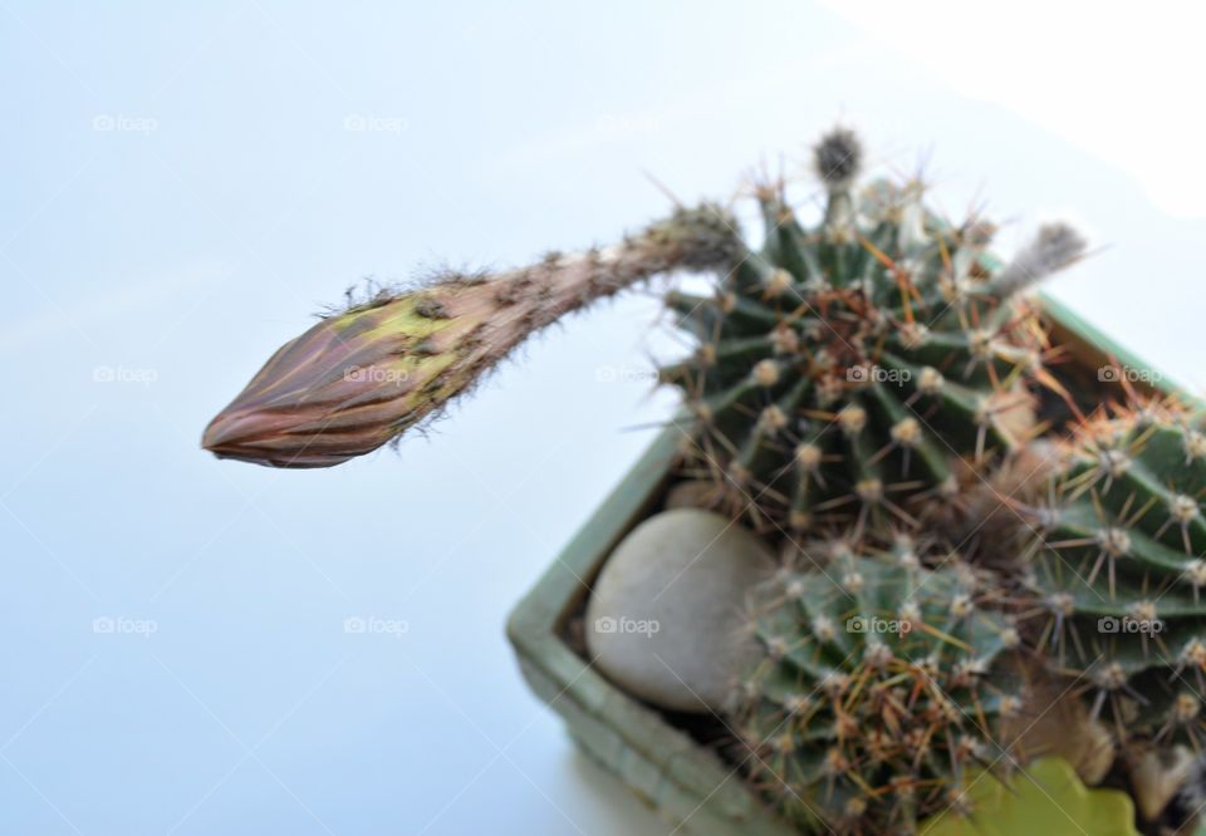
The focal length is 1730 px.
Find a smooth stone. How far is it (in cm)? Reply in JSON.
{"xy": [679, 609], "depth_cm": 39.3}
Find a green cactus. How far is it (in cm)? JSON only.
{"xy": [858, 355], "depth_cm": 36.0}
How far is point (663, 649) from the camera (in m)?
0.392
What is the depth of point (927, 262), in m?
0.373
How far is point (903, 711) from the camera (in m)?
0.335
